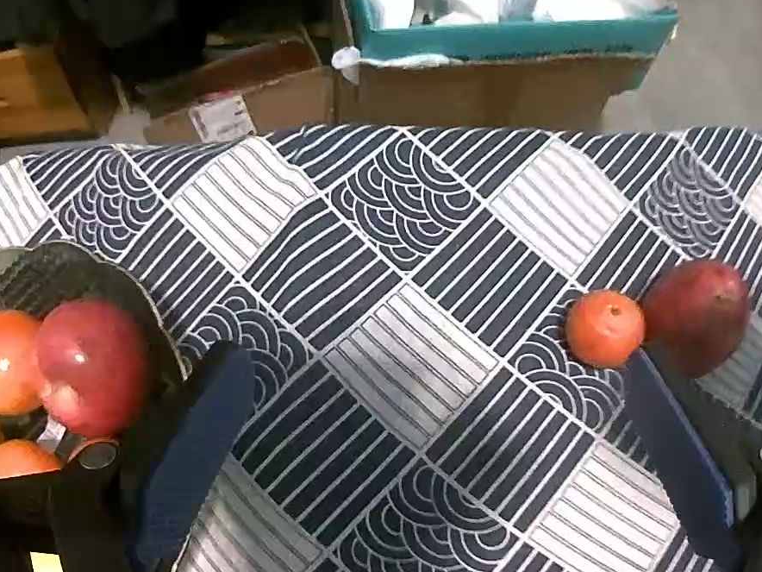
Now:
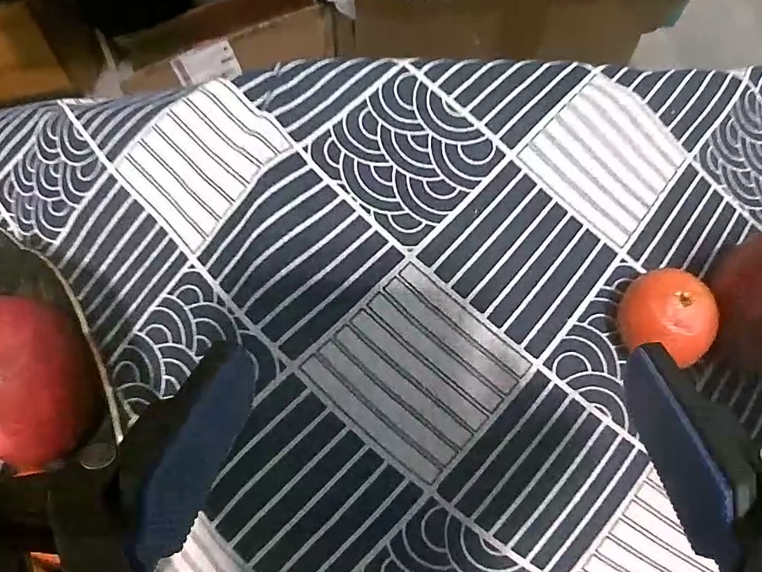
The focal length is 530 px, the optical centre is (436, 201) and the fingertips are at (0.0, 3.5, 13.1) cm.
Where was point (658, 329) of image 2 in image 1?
[595, 335]
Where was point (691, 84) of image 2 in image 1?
[634, 145]
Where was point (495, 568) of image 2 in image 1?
[471, 518]
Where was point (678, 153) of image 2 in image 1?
[621, 201]
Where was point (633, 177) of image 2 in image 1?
[582, 221]
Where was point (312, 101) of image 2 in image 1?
[331, 158]
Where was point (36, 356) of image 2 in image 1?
[118, 342]
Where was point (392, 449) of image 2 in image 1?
[391, 421]
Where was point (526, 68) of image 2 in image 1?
[498, 134]
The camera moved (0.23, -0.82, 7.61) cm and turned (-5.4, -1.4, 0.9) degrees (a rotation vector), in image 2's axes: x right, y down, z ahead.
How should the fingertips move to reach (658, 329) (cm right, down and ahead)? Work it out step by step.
In image 1: (595, 335)
Lens distortion: too large to triangulate
Depth ≈ 20.1 cm
Right of the camera ≈ 9.2 cm
Down from the camera ≈ 5.3 cm
Offset = (right, down, depth) - fingertips = (9.2, 5.3, 20.1) - (0.0, 3.5, 13.1) = (9.2, 1.8, 7.0) cm
Between the fingers? no
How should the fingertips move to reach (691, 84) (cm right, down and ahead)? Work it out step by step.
In image 1: (634, 145)
Lens distortion: too large to triangulate
Depth ≈ 27.5 cm
Right of the camera ≈ 14.7 cm
Down from the camera ≈ -6.8 cm
Offset = (right, down, depth) - fingertips = (14.7, -6.8, 27.5) - (0.0, 3.5, 13.1) = (14.7, -10.3, 14.4) cm
Between the fingers? no
